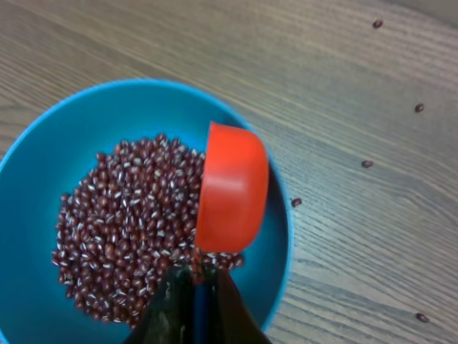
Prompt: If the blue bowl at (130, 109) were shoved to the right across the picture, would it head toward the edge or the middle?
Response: The middle.

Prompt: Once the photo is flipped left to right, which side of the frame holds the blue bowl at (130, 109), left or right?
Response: Right.

